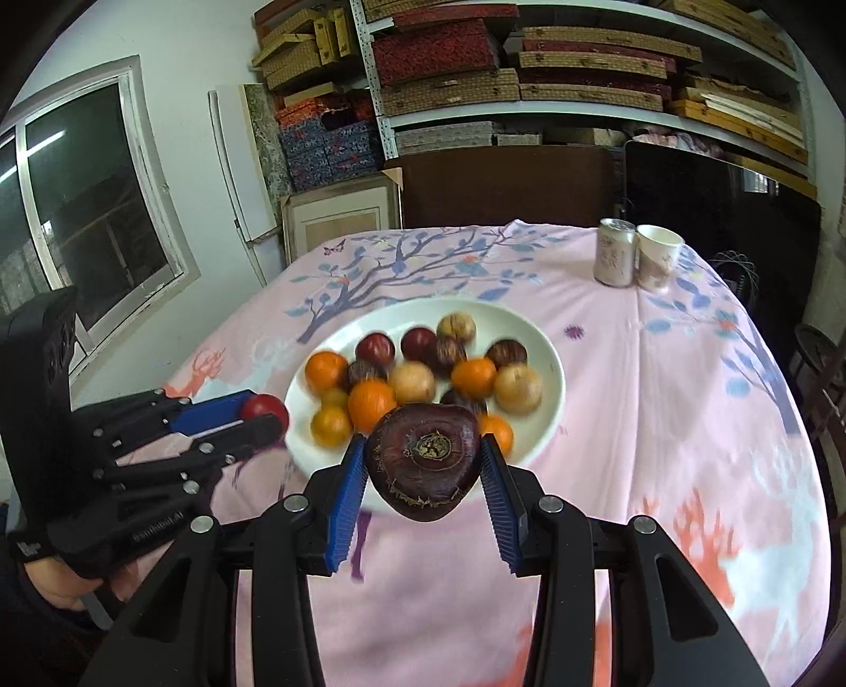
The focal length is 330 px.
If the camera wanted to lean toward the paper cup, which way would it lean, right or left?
right
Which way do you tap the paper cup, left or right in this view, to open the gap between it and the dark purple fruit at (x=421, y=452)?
right
